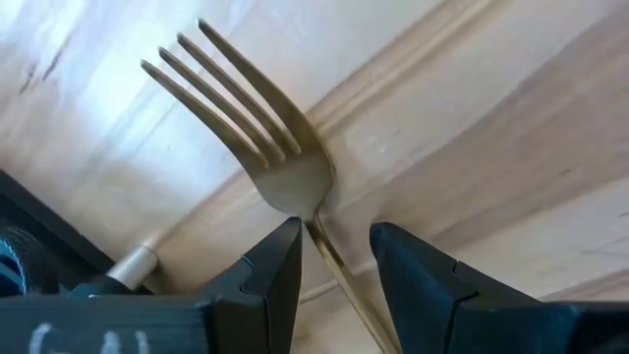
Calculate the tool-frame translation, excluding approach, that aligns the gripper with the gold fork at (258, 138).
It's 1.2 inches left and 1.2 inches up in the gripper's frame.
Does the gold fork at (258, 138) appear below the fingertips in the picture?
No.
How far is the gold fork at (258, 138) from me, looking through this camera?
4.3 inches.
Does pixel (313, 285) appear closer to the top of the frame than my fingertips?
No.
